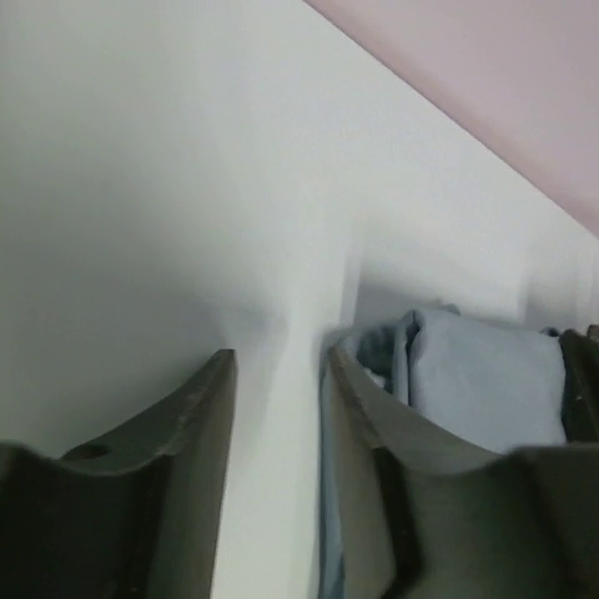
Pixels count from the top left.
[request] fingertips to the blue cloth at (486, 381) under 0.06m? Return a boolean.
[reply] False
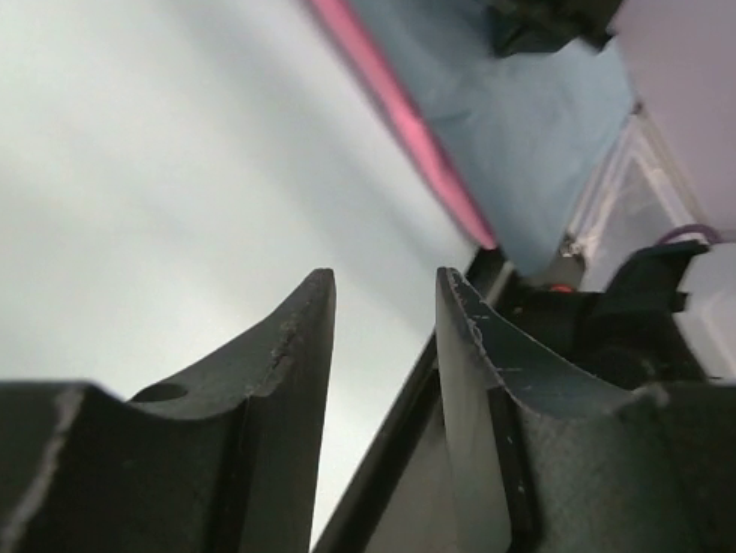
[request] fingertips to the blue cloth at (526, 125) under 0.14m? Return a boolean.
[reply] False
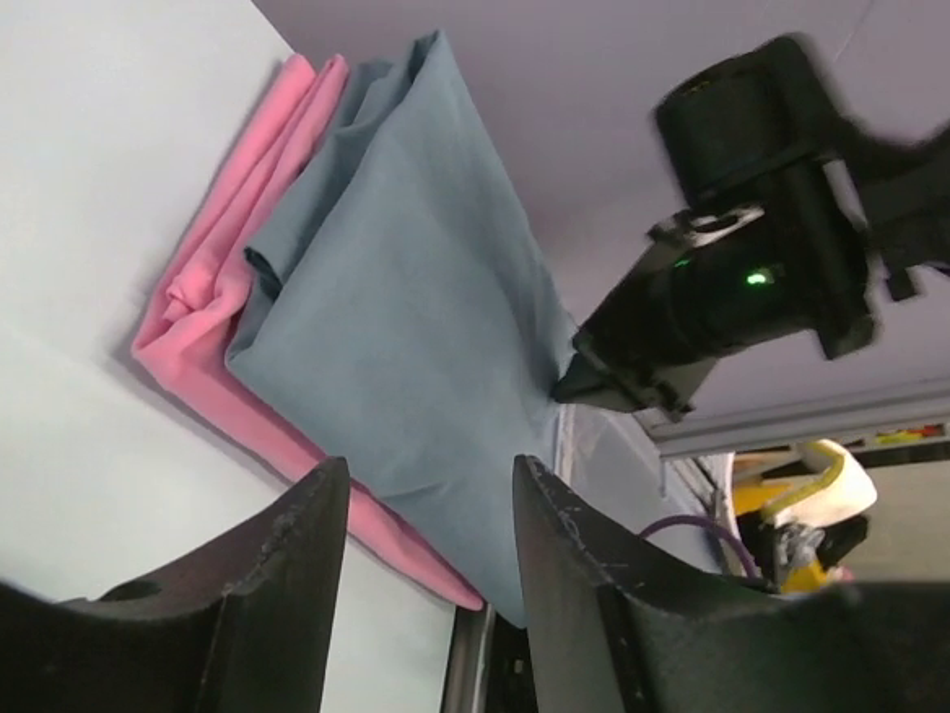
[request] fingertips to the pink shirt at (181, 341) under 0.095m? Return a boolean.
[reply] False
